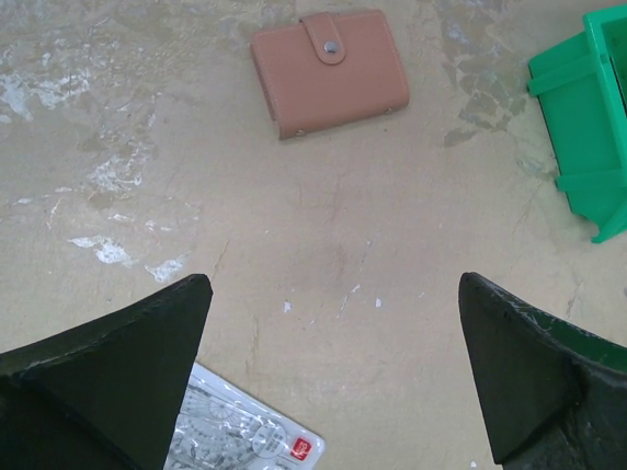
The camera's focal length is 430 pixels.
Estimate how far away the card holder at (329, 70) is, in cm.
30.2
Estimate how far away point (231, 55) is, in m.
0.307
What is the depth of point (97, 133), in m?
0.280
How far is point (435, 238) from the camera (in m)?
0.351
